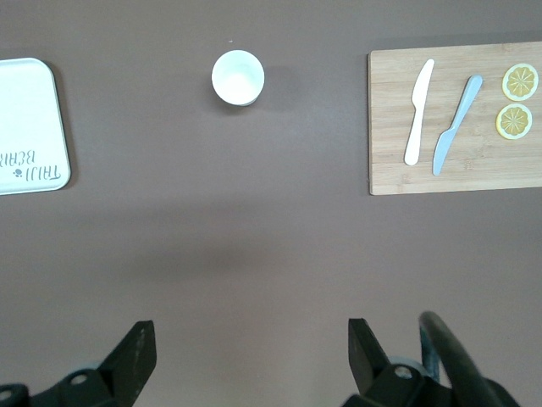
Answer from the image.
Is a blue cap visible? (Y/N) N
Point to a wooden cutting board, then give the depth in mm. Write 'skip' for anything that's not in the picture. (452, 162), 564 millimetres
